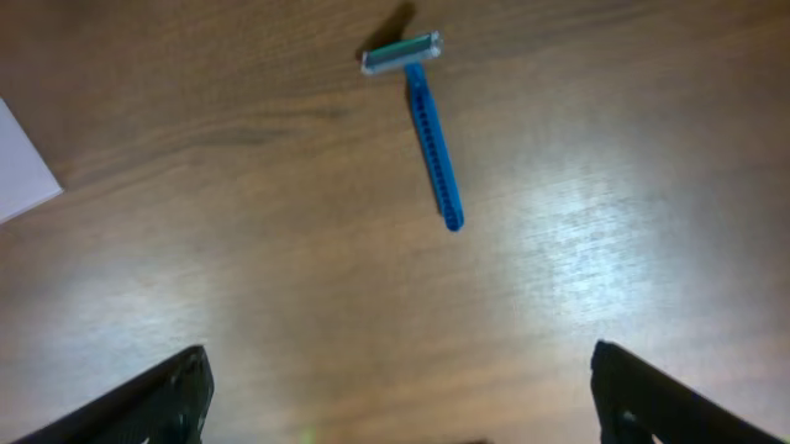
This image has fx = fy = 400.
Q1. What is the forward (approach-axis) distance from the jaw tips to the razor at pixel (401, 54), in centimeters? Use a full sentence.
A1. Looking down the gripper's axis, the fingertips are behind the razor at pixel (401, 54) by 14.0 cm.

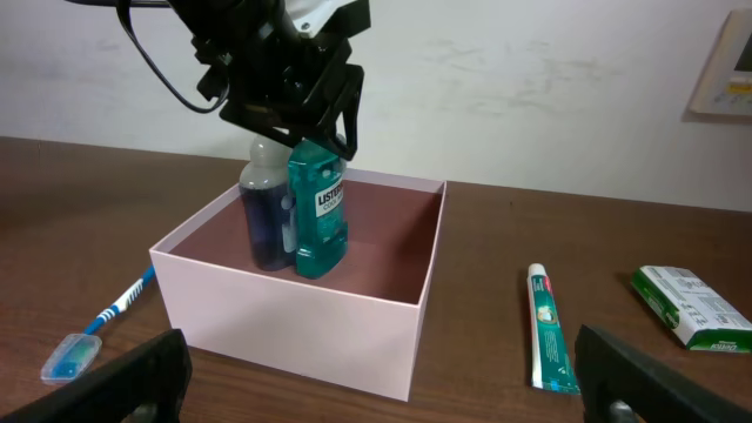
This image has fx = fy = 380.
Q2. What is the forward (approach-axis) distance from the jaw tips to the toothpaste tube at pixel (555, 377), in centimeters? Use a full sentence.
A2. Looking down the gripper's axis, the fingertips are behind the toothpaste tube at pixel (555, 377) by 13.5 cm.

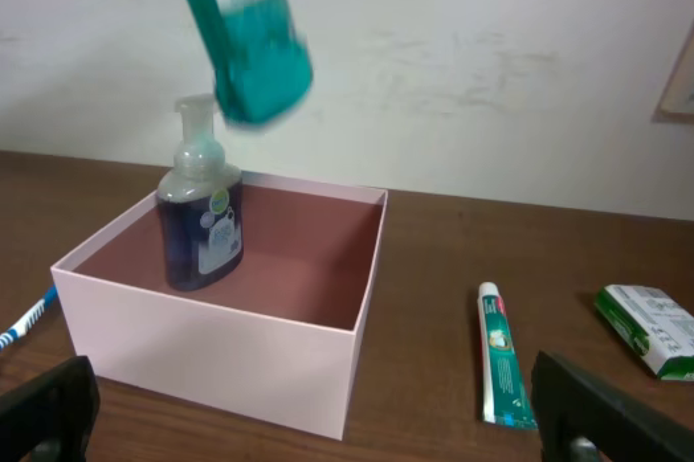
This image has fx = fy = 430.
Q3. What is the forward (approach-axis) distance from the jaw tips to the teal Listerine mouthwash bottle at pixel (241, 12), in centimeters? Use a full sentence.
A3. Looking down the gripper's axis, the fingertips are behind the teal Listerine mouthwash bottle at pixel (241, 12) by 19.6 cm.

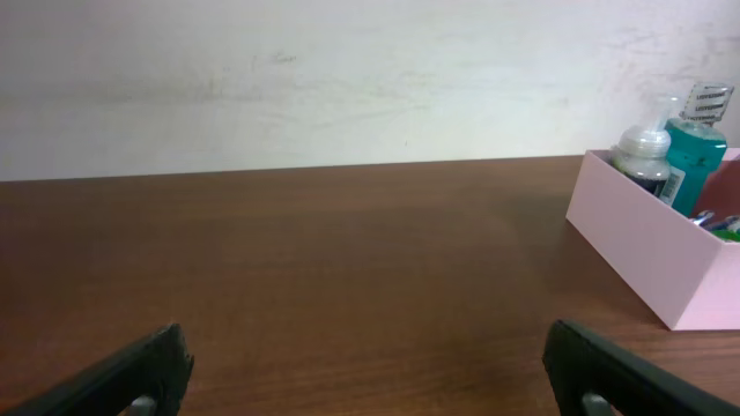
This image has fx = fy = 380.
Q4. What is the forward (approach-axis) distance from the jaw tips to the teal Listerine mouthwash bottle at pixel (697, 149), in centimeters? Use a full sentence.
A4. Looking down the gripper's axis, the fingertips are behind the teal Listerine mouthwash bottle at pixel (697, 149) by 27.7 cm.

